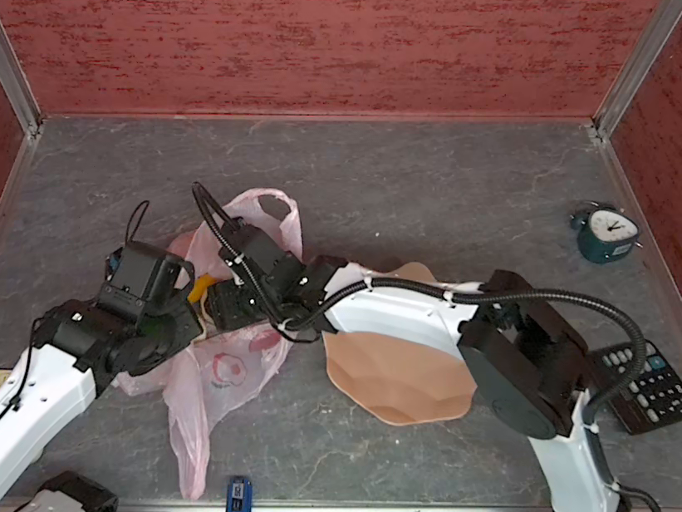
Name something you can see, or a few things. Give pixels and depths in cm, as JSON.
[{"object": "small teal alarm clock", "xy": [606, 233], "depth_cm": 101.7}]
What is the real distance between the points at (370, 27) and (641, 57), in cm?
51.9
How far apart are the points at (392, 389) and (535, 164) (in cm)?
55.4
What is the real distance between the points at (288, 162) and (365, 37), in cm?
27.7
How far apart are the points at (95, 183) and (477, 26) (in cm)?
76.2
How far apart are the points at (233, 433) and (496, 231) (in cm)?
56.8
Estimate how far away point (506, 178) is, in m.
1.153
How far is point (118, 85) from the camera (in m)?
1.214
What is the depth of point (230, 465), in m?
0.819
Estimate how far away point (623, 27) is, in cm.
110.7
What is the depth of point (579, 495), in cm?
61.3
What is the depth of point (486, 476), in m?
0.815
